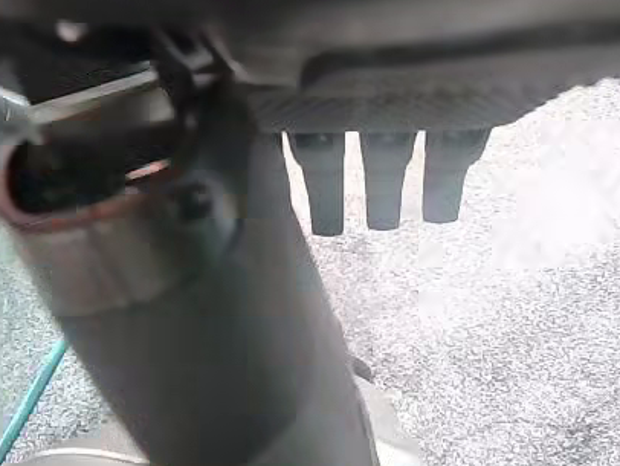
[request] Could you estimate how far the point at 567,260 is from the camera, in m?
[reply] 0.581m
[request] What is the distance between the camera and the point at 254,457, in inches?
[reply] 3.1in
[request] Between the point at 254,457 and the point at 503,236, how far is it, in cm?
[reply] 64.5cm
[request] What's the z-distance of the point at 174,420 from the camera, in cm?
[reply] 7.2cm
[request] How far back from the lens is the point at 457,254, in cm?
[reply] 67.7cm
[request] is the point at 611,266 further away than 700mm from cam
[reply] No
